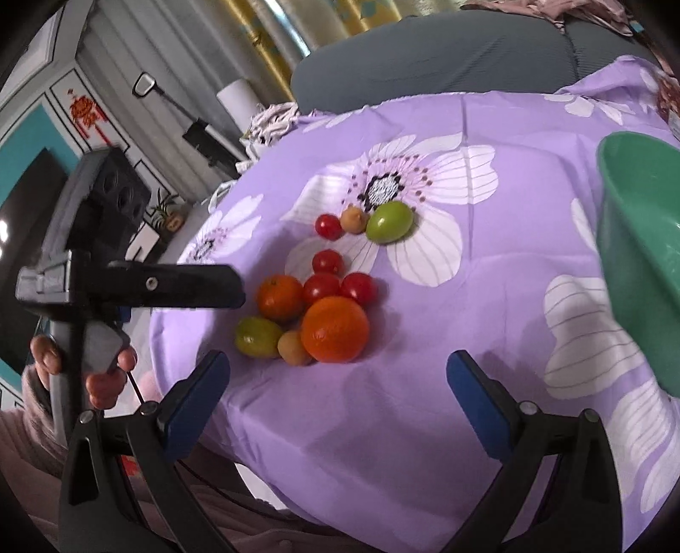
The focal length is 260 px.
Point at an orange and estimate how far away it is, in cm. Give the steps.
Location: (336, 327)
Edges: (301, 329), (369, 329)
Apparent size = 369 - 301 = 68 px
True size: about 4.3 cm
Depth = focal length * true size / apparent size = 260 * 4.3 / 68 = 16.4 cm
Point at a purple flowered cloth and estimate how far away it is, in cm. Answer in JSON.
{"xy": [369, 448], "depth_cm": 11.0}
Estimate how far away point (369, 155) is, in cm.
28.9
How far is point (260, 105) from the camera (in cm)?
101.2
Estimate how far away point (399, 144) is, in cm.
29.2
